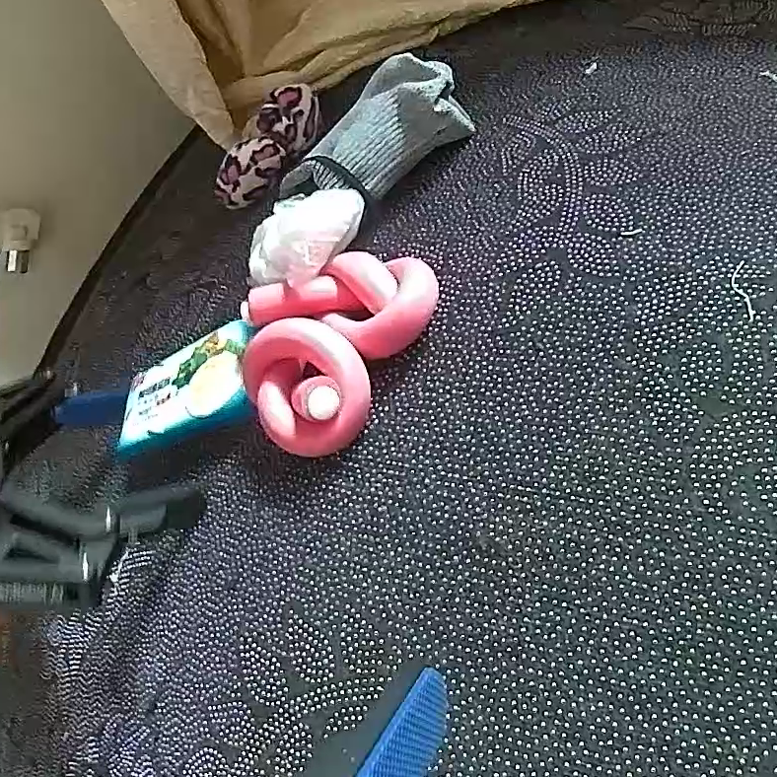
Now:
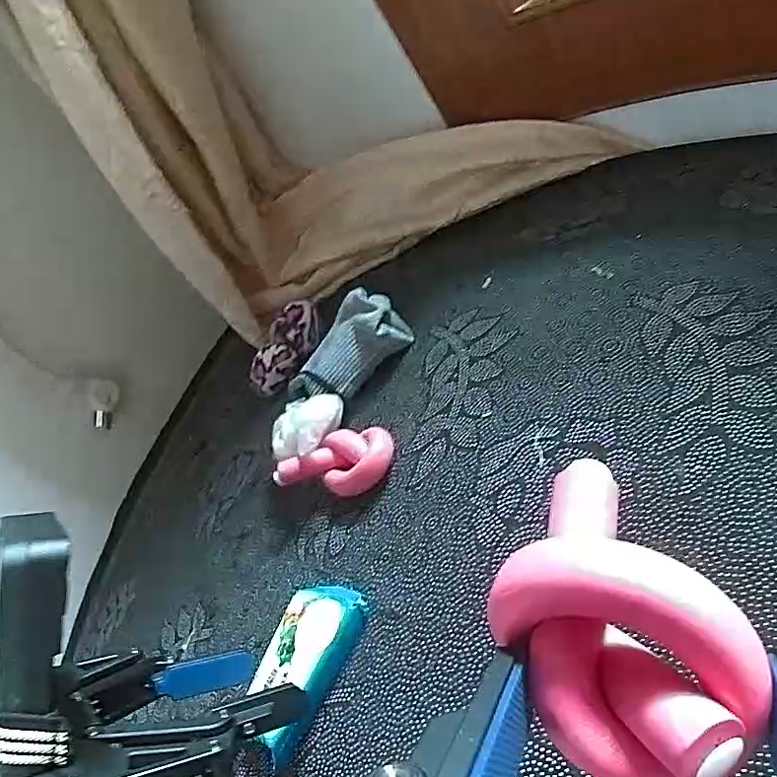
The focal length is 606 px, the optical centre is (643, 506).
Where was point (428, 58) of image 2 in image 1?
out of view
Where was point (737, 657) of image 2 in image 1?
moved
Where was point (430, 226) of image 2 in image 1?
[490, 4]
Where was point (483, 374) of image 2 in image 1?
[610, 177]
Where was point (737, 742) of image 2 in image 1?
moved
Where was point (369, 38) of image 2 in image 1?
out of view
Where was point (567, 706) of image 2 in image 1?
moved
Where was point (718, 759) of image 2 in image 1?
moved
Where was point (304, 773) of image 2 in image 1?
out of view
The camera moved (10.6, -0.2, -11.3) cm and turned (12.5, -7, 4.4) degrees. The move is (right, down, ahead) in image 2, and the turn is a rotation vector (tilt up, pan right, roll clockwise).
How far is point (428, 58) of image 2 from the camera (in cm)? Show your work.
Same point in image 1: out of view, so can't triangulate
Estimated depth: about 39.6 cm
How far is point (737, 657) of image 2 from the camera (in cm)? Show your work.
Same point in image 1: it moved, so can't triangulate
Estimated depth: about 10.0 cm
